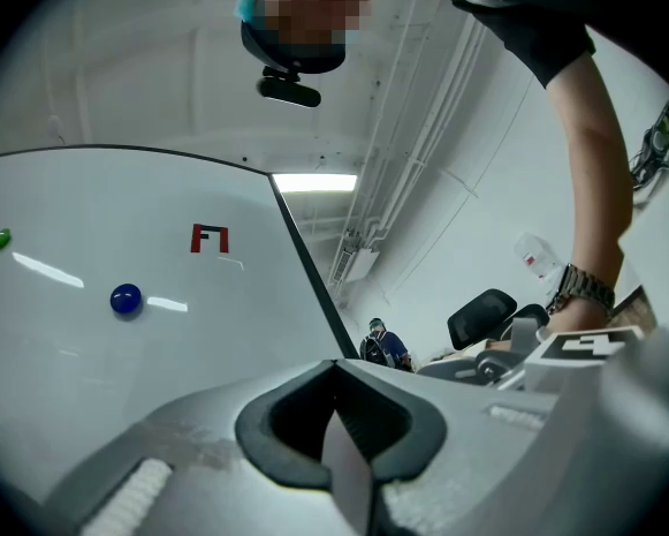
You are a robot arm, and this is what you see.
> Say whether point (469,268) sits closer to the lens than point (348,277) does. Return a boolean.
True
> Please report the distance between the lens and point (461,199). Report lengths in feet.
6.2 feet
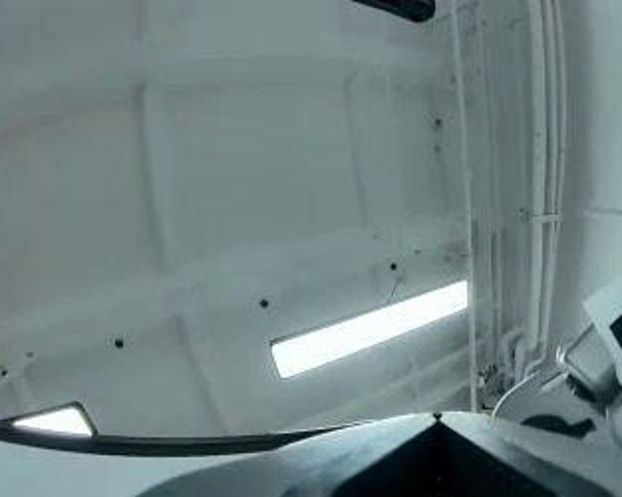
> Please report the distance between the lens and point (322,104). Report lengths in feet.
7.2 feet
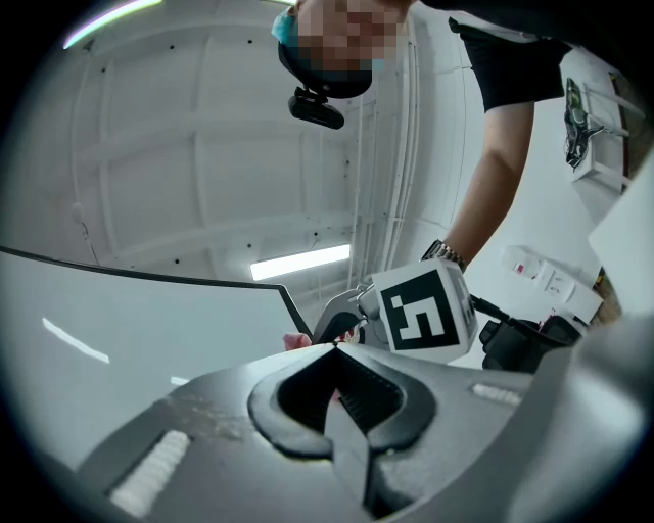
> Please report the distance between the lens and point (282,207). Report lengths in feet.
7.0 feet
